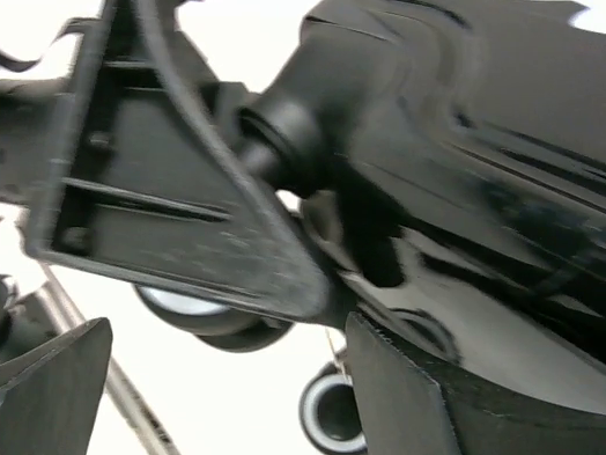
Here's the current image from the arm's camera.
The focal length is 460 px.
(1) The caster wheel is fixed in place. Closer to the camera or farther from it: which way does the black shell have to go to reach it?
Solution: Farther.
(2) In the photo, do the fingertips sit to the right or to the left of the black shell?
Solution: Left.
(3) If the black shell were slid to the caster wheel, which way would it move in the image, down or up?
Solution: Down.
(4) Please indicate whether the caster wheel is to the right or left of the gripper jaws in the image.
Solution: Right.
